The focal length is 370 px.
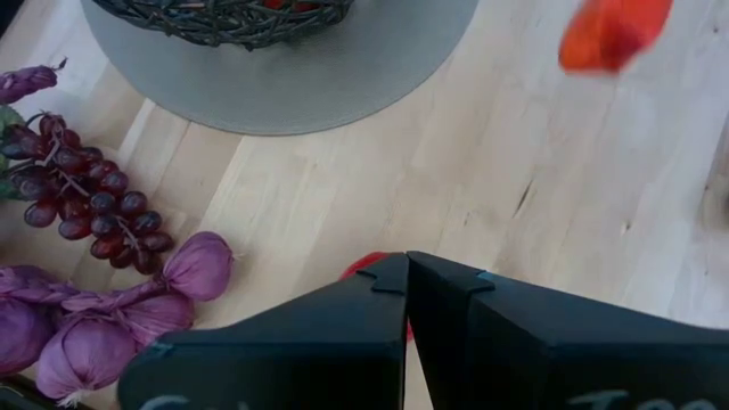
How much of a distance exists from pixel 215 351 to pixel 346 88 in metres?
0.311

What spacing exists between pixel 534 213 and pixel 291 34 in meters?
0.240

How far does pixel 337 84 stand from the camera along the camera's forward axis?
1.066 feet

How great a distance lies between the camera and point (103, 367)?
22.6 cm

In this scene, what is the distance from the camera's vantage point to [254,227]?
0.309m

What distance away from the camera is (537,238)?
307 millimetres

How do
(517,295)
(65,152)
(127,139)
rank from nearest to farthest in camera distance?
(517,295) < (65,152) < (127,139)

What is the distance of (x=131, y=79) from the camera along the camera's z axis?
0.326m

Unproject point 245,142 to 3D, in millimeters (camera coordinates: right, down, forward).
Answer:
(-106, -56, 319)

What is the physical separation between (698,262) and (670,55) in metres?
0.185

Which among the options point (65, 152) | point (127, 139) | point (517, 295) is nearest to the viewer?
point (517, 295)

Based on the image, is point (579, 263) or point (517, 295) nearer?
point (517, 295)

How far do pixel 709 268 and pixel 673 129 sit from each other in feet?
0.398

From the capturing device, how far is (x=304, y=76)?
0.326m

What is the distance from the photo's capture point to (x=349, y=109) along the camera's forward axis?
1.055 ft

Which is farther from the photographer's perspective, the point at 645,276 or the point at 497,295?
the point at 645,276

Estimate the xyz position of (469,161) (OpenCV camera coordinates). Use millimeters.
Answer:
(88, -40, 316)

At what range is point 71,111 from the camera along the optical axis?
1.060 ft

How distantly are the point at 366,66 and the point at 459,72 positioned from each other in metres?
0.083

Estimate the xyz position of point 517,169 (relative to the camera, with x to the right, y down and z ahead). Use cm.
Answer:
(12.9, -3.3, 31.5)

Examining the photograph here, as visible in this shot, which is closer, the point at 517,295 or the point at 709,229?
the point at 517,295

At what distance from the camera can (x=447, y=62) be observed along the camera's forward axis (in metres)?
0.329

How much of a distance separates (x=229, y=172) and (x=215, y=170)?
0.012 metres
